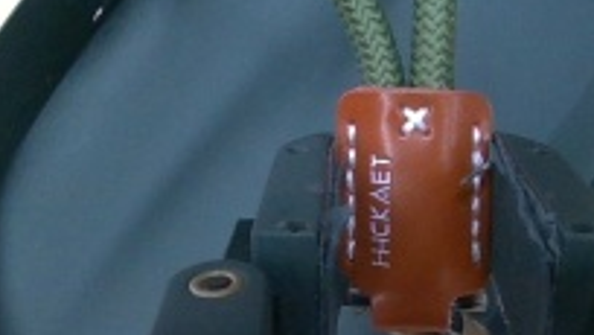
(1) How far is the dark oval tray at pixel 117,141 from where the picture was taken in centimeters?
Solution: Depth: 20.2 cm.
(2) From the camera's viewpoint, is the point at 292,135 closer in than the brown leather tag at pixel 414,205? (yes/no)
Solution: No
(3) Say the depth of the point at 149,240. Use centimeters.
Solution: 19.8 cm.
